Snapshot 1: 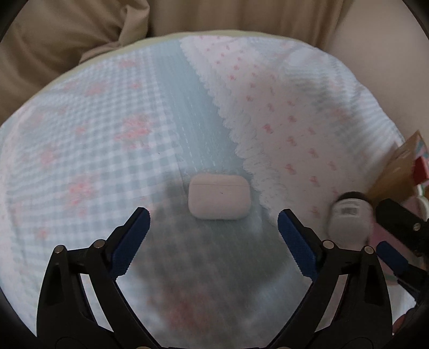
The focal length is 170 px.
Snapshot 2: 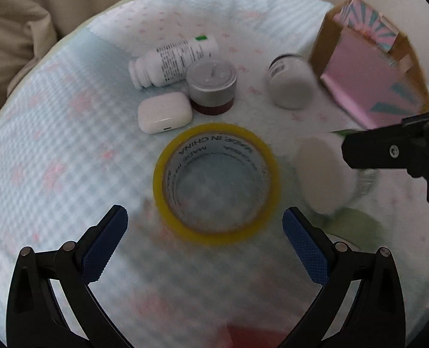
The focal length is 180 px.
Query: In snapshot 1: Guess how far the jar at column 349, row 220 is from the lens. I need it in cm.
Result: 11.9 centimeters.
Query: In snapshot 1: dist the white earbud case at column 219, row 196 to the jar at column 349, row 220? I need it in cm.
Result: 14.0 centimeters.
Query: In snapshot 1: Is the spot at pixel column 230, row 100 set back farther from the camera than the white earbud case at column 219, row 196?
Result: Yep.
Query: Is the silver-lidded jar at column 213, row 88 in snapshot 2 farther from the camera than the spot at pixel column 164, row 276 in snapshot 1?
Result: Yep.
